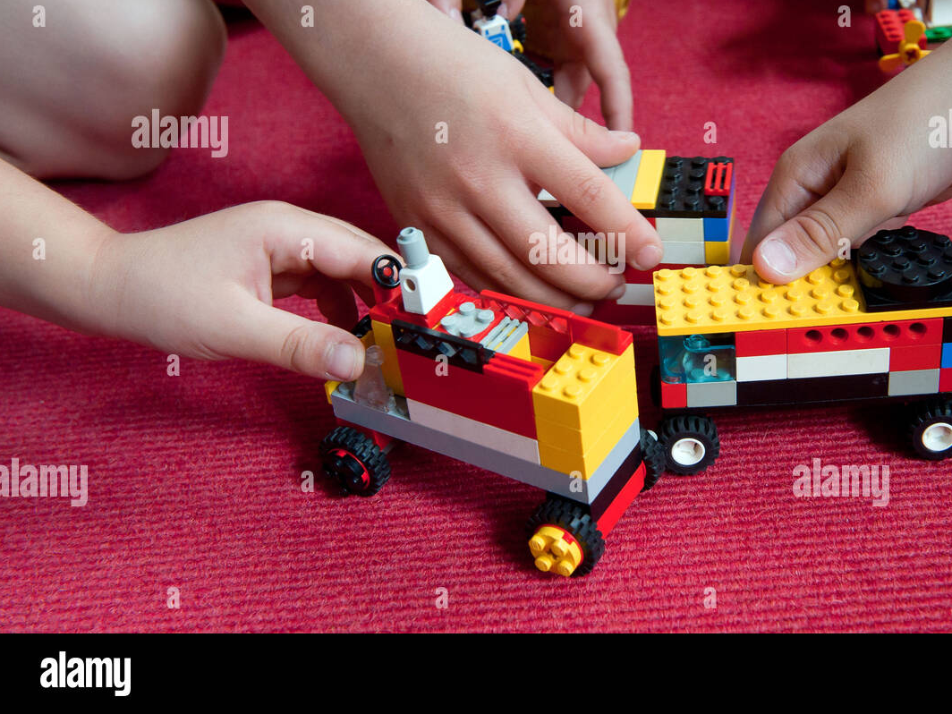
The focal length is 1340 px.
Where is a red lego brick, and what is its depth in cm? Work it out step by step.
Location: (560, 325)
Edges: (480, 299), (627, 346)
Apparent size = √((627 - 480)² + (346 - 299)²) = 154 px
True size ≈ 4.5 cm
Depth = focal length · true size / apparent size = 1340 · 4.5 / 154 = 39.2 cm
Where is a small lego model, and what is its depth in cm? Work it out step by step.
Location: (497, 403)
Edges: (361, 326), (650, 486)
Apparent size = √((650 - 361)² + (486 - 326)²) = 330 px
True size ≈ 9.6 cm
Depth = focal length · true size / apparent size = 1340 · 9.6 / 330 = 39.0 cm
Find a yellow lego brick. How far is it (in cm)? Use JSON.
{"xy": [766, 301], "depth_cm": 40.5}
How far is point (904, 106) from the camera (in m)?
0.414
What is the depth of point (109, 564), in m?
0.412
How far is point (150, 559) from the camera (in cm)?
41.1
